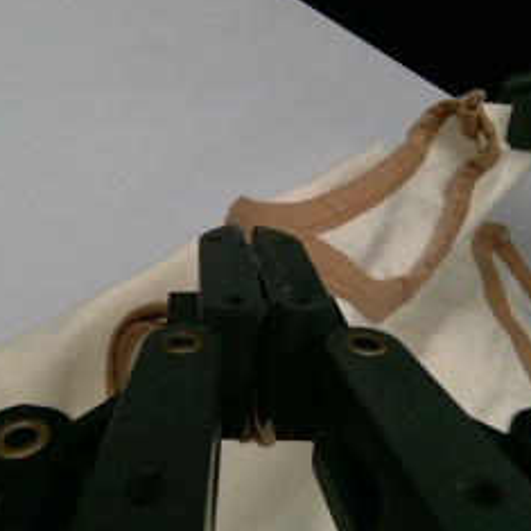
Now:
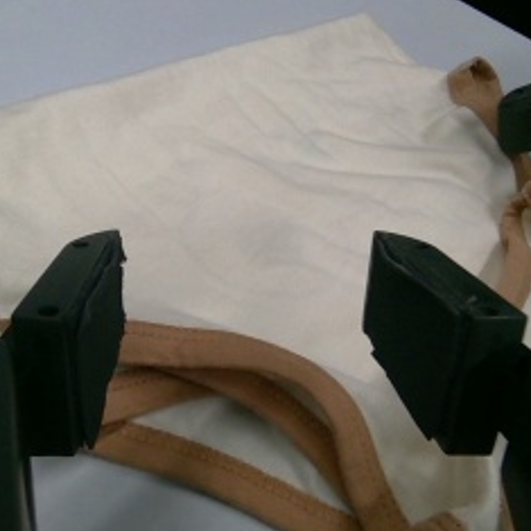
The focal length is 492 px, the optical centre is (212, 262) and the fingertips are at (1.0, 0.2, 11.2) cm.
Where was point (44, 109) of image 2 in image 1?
[83, 316]
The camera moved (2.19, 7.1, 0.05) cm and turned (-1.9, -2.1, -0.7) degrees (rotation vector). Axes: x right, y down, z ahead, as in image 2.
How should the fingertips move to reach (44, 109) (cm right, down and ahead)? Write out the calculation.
Match in image 1: (83, 316)
Lens distortion: small
With the camera's turn undone = (83, 316) rotated by (1.9, 2.1, 0.7) degrees = (102, 298)
Shift in y = 298 - 109 = 189 px
Pixels from centre = 298 - 262 = 36 px
Depth = (focal length · move down - pixels from centre · move ahead) / shift = (492 · 7.1 - 36 · 0.05) / 189 = (3493.2 - 1.8) / 189 = 3491.4 / 189 = 18.5 cm
Right of the camera = (x - centre x) · depth / focal length = (44 - 212) · 18.5 / 492 = -6.3 cm
Down from the camera = (y - centre y) · depth / focal length = (109 - 262) · 18.5 / 492 = -5.8 cm
From the fingertips = (right, down, depth) - fingertips = (-6.3, -5.8, 18.5) - (1.0, 0.2, 11.2) = (-7.3, -6.0, 7.3) cm
Between the fingers? no
